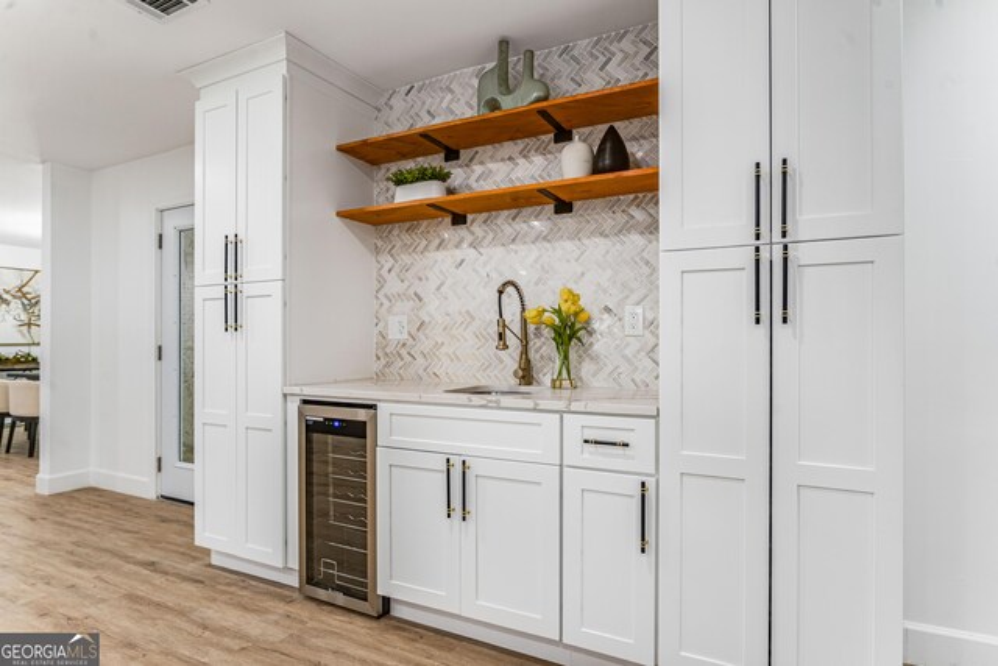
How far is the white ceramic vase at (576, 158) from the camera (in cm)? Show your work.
Edge pixels: (575, 138), (574, 178)
Physical size ≈ 16.9 cm
Apparent size = √((575 − 574)² + (178 − 138)²) = 40 px
Focal length ≈ 590 px
Distance from the camera = focal length × physical size ÷ apparent size = 590 × 16.9 ÷ 40 = 249.3 cm
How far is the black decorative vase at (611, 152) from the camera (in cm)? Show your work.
Edge pixels: (611, 124), (611, 173)
Physical size ≈ 19.9 cm
Apparent size = 173 − 124 = 49 px
Distance from the camera = focal length × physical size ÷ apparent size = 590 × 19.9 ÷ 49 = 239.6 cm
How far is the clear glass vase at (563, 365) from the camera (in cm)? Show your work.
Edge pixels: (563, 345), (563, 389)
Physical size ≈ 19.4 cm
Apparent size = 389 − 345 = 44 px
Distance from the camera = focal length × physical size ÷ apparent size = 590 × 19.4 ÷ 44 = 260.1 cm
